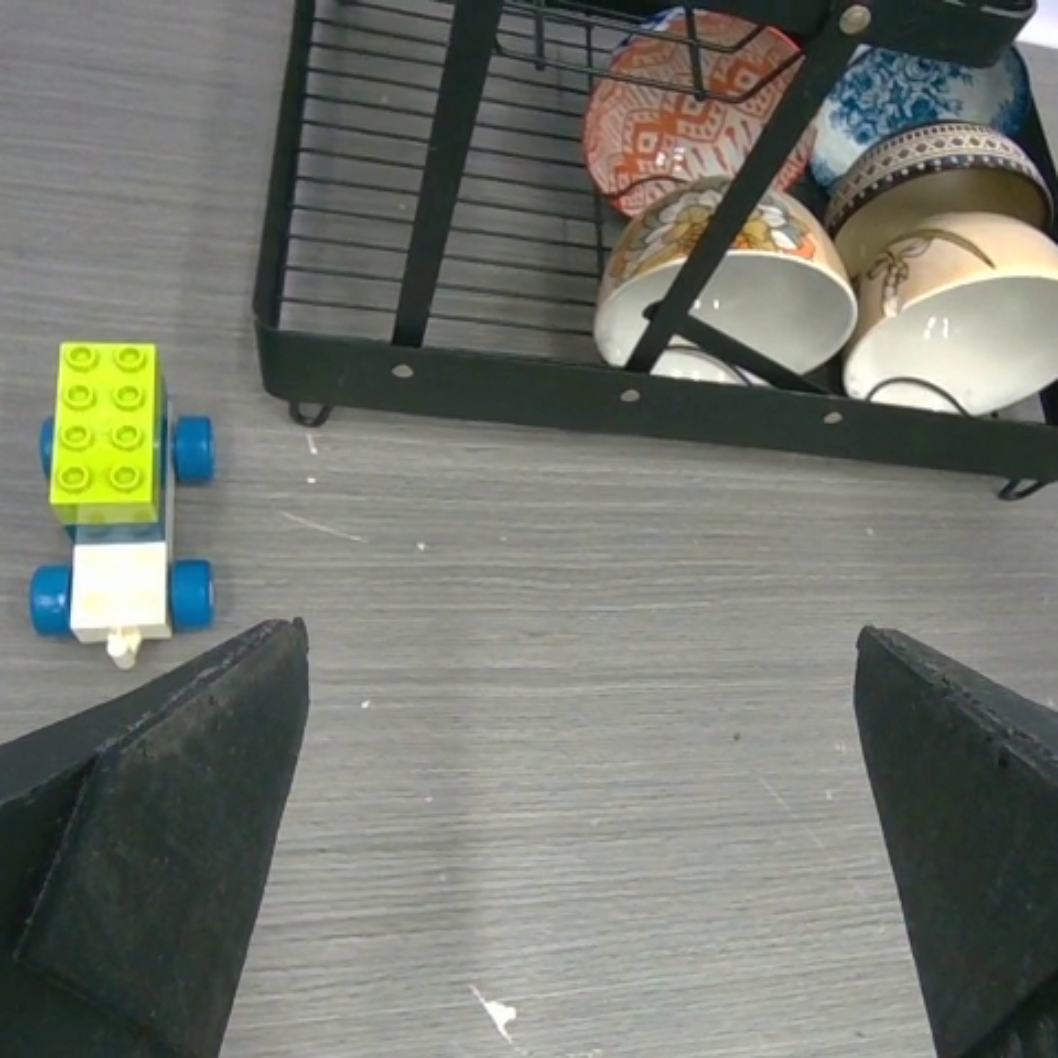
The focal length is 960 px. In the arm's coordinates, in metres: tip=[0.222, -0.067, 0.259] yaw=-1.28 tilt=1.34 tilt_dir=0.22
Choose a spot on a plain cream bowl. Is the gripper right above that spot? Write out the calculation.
Plain cream bowl: at (981, 309)
Where the gripper would land: (414, 855)
Offset right in the picture ≈ 0.239 m
Offset up in the picture ≈ 0.246 m
Picture right, in the arm's axes = (cos(yaw), sin(yaw)) = (cos(-1.28), sin(-1.28)) = (0.287, -0.958)
Picture up, in the arm's axes = (-sin(yaw), cos(yaw)) = (0.958, 0.287)
Move = offset right × picture right + offset up × picture up = 0.239 × (0.287, -0.958) + 0.246 × (0.958, 0.287) = (0.304, -0.158) m
Goal = tip + move = (0.222, -0.067) + (0.304, -0.158) = (0.526, -0.225) m
Distance to move = √(0.304² + (-0.158)²) = 0.343 m
Lined up (within 0.02 m)? 0.343 ≥ 0.02, so no
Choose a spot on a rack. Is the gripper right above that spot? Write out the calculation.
Rack: at (441, 230)
Where the gripper would land: (414, 855)
Offset right in the picture ≈ -0.020 m (measured parallel to the ground, though from here the point appears right of the landing spot)
Offset up in the picture ≈ 0.177 m
Picture right, in the arm's axes = (cos(yaw), sin(yaw)) = (cos(-1.28), sin(-1.28)) = (0.287, -0.958)
Picture up, in the arm's axes = (-sin(yaw), cos(yaw)) = (0.958, 0.287)
Move = offset right × picture right + offset up × picture up = -0.020 × (0.287, -0.958) + 0.177 × (0.958, 0.287) = (0.164, 0.070) m
Goal = tip + move = (0.222, -0.067) + (0.164, 0.070) = (0.386, 0.003) m
Distance to move = √(0.164² + 0.070²) = 0.178 m
Lined up (within 0.02 m)? 0.178 ≥ 0.02, so no
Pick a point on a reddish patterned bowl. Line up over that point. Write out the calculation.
Reddish patterned bowl: at (662, 137)
Where the gripper would land: (414, 855)
Offset right in the picture ≈ 0.084 m
Offset up in the picture ≈ 0.322 m
Picture right, in the arm's axes = (cos(yaw), sin(yaw)) = (cos(-1.28), sin(-1.28)) = (0.287, -0.958)
Picture up, in the arm's axes = (-sin(yaw), cos(yaw)) = (0.958, 0.287)
Move = offset right × picture right + offset up × picture up = 0.084 × (0.287, -0.958) + 0.322 × (0.958, 0.287) = (0.333, 0.012) m
Goal = tip + move = (0.222, -0.067) + (0.333, 0.012) = (0.555, -0.055) m
Distance to move = √(0.333² + 0.012²) = 0.333 m
Already lined up (within 0.02 m)? 0.333 ≥ 0.02, so no
